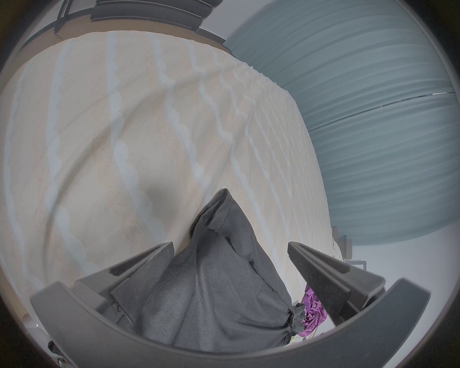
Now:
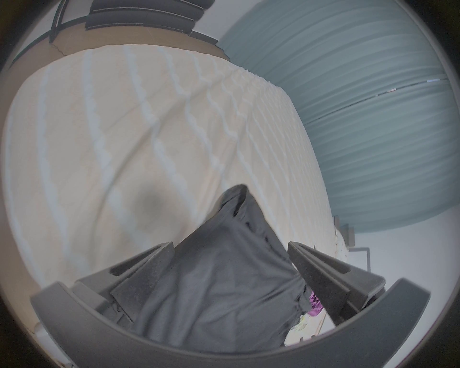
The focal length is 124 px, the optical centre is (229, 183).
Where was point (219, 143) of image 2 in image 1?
[207, 148]
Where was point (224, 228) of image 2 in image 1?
[204, 263]
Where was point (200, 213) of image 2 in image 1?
hidden
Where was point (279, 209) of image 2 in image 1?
[278, 229]
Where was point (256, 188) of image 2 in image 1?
[251, 206]
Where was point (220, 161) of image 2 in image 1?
[205, 171]
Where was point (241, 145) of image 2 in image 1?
[237, 151]
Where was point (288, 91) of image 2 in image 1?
[293, 96]
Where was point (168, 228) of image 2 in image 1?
hidden
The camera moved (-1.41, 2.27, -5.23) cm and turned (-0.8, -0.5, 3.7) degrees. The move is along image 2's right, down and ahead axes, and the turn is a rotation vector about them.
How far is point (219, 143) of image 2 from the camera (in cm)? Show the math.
Match in image 1: (207, 148)
Lens distortion: small
With the camera's turn undone = (207, 148) rotated by (0.8, 0.5, -3.7) degrees = (206, 148)
Disparity in x = 206 - 219 = -13 px
Pixels from centre = 206 - 229 = -23 px
Depth = (focal length * move right - pixels from centre * move ahead) / disparity = (124 * (-1.41) - (-23) * (-5.23)) / (-13) = (-174.84 - 120.29) / (-13) = -295.13 / (-13) = 22.7 cm
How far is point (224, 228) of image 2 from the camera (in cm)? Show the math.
Match in image 1: (204, 263)
Lens distortion: too large to triangulate
Estimated depth ≈ 17.7 cm
